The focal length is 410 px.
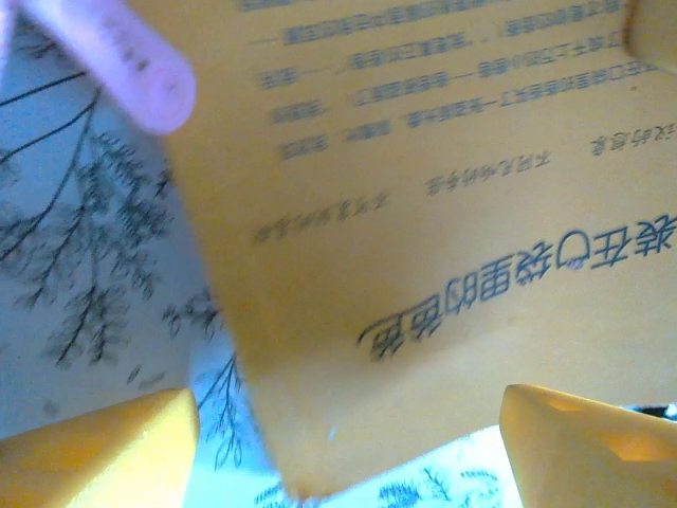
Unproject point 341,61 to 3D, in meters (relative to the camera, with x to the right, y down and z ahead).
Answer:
(0.000, -0.044, 0.095)

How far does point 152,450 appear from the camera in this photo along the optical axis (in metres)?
0.074

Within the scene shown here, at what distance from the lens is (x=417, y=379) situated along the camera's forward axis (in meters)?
0.126

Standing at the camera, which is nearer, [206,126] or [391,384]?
[206,126]

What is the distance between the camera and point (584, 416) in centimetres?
7.3

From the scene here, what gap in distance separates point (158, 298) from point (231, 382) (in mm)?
29

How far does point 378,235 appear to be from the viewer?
10.9 cm

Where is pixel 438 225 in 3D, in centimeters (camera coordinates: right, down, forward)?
(2.6, -0.8, 11.3)

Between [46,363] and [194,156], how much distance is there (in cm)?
5.4

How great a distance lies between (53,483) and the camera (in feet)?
0.189

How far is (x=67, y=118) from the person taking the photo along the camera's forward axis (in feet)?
0.262

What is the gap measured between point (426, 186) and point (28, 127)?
0.088 metres

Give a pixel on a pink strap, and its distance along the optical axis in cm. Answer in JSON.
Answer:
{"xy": [127, 59], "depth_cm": 7.7}

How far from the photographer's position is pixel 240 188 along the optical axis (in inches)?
3.78

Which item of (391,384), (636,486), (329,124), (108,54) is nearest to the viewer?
(636,486)

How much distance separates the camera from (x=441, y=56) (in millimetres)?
101

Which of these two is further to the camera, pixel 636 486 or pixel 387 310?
pixel 387 310

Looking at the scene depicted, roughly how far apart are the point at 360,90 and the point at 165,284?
0.064 m
